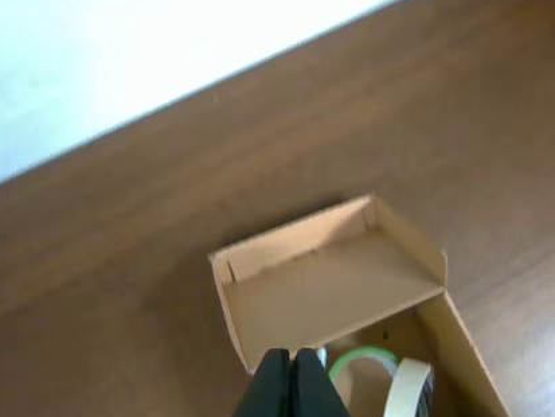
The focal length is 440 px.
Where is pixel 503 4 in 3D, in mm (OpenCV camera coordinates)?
(338, -305, 637)

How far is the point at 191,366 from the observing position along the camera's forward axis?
46.3 centimetres

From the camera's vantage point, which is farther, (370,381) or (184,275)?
(184,275)

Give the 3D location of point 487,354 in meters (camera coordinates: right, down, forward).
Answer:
(0.232, 0.161, 0.466)

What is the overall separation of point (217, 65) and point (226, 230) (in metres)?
0.214

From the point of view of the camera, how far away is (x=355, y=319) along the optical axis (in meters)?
0.391

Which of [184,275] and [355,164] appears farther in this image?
[355,164]

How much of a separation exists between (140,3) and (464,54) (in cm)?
43.4

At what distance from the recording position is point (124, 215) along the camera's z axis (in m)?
0.520

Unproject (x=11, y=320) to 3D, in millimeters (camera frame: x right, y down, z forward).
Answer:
(-286, 121, 479)

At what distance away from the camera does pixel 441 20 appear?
2.053 feet

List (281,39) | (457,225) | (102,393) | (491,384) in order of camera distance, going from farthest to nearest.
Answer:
(281,39)
(457,225)
(102,393)
(491,384)

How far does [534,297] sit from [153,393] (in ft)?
1.429

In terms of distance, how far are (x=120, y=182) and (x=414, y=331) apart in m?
0.384

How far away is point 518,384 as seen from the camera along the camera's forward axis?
45.5cm

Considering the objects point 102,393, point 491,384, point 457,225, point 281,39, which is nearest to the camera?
point 491,384

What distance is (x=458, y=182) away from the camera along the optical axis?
0.537m

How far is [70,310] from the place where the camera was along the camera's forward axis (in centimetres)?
48.3

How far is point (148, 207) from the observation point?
0.524 metres

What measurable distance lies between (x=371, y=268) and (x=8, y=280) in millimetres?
398

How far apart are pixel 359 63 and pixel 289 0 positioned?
13.0cm

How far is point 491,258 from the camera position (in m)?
0.503

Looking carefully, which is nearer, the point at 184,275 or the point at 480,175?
the point at 184,275
